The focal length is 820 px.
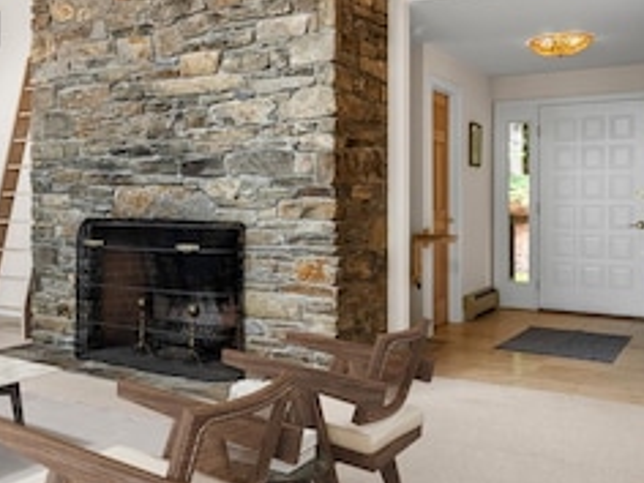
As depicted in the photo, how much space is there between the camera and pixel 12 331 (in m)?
6.52

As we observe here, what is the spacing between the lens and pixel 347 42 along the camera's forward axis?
4857 millimetres

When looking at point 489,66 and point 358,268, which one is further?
point 489,66

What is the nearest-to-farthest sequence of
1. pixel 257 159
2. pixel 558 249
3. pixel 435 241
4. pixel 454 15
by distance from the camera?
pixel 257 159 < pixel 454 15 < pixel 435 241 < pixel 558 249

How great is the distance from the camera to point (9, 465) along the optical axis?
3.22 m

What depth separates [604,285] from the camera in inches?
341

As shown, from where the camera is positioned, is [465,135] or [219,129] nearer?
[219,129]

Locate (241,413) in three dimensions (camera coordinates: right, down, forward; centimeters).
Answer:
(-18, 37, 177)

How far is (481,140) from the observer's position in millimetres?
8645

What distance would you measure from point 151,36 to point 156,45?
2.8 inches

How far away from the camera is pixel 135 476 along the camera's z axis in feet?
5.18

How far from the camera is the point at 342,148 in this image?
15.7 ft

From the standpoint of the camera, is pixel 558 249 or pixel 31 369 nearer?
pixel 31 369

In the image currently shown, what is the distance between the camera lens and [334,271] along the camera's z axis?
473cm

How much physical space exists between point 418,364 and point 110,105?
10.9 feet

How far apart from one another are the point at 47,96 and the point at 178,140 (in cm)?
123

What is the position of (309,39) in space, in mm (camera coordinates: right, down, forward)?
(-102, -1136, 4756)

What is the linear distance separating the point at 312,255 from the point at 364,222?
47 centimetres

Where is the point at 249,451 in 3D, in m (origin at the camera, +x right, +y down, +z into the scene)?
(-0.19, 0.54, 2.12)

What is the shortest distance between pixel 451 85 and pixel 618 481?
4680 mm

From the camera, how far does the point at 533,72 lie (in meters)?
8.69

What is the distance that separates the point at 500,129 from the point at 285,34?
4590 millimetres

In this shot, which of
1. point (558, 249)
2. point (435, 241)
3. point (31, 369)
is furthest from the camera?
point (558, 249)
